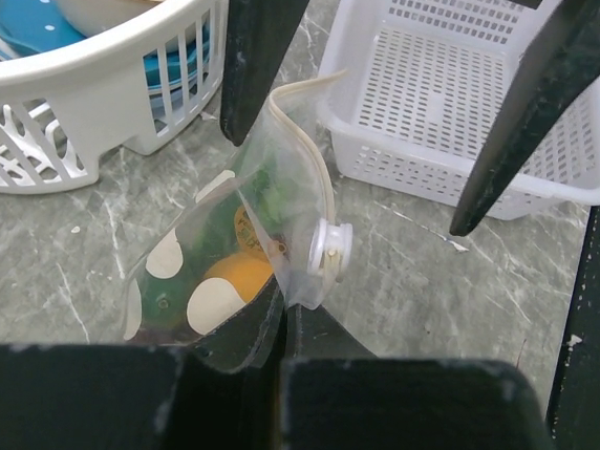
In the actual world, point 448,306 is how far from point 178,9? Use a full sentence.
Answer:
The estimated distance from point 178,9 to point 448,306 is 12.8 in.
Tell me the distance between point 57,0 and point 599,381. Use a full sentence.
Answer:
The straight-line distance between point 57,0 and point 599,381 is 22.4 in.
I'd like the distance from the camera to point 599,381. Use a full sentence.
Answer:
The depth at point 599,381 is 13.7 in.
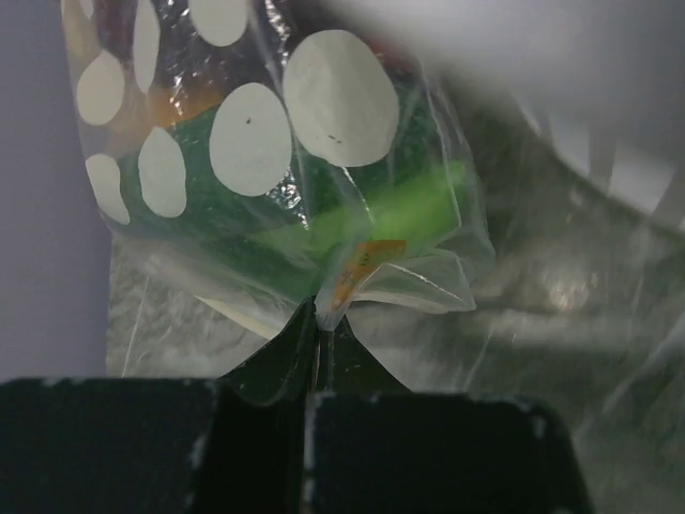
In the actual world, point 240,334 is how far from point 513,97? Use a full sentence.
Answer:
The estimated distance from point 513,97 to point 240,334 is 7.5 in.
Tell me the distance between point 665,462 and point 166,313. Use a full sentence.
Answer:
The straight-line distance between point 665,462 and point 166,313 is 10.9 in.
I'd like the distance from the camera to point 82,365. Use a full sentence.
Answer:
The depth at point 82,365 is 13.4 in.
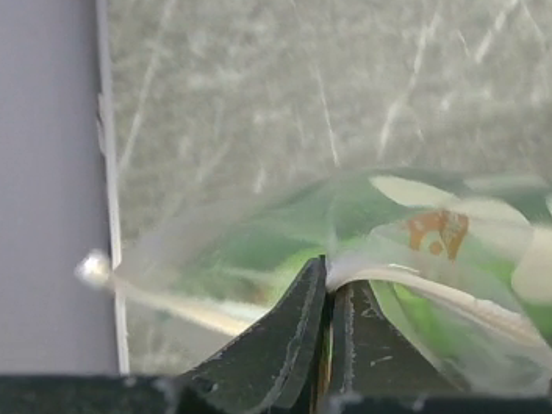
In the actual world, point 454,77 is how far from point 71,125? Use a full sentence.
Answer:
The estimated distance from point 71,125 to point 454,77 is 12.9 in.
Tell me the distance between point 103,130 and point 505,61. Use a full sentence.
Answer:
The straight-line distance between point 103,130 and point 505,61 is 13.7 in.
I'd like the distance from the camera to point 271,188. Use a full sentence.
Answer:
The depth at point 271,188 is 19.2 in.
